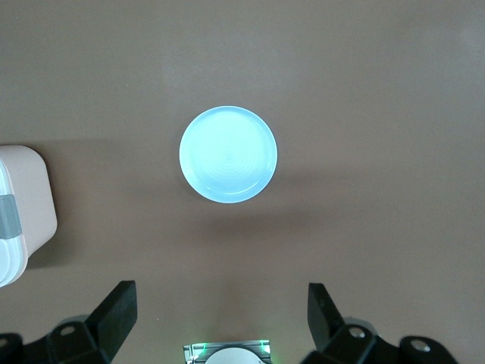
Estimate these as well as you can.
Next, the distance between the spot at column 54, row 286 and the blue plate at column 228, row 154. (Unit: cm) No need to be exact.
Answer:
47
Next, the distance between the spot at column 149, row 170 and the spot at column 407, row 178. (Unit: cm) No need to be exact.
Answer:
52
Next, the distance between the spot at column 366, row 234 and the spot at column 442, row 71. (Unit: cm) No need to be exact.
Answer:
35
